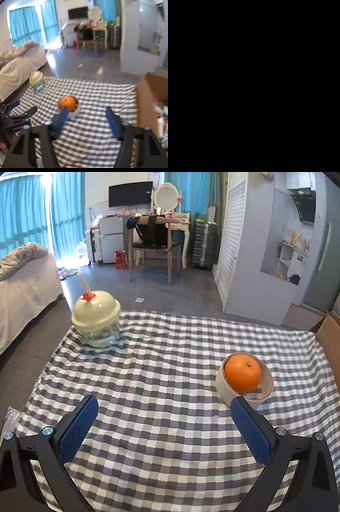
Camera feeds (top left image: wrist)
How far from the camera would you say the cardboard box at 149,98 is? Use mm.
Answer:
It's 155 mm away.
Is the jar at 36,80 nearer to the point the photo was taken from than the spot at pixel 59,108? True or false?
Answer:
false
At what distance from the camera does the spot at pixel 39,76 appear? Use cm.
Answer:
The spot at pixel 39,76 sits about 35.8 cm away.
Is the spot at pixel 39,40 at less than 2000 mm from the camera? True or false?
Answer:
false
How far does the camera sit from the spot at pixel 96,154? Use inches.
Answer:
About 5.9 in from the camera.
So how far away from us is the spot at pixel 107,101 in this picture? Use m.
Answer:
Somewhere near 0.276 m.
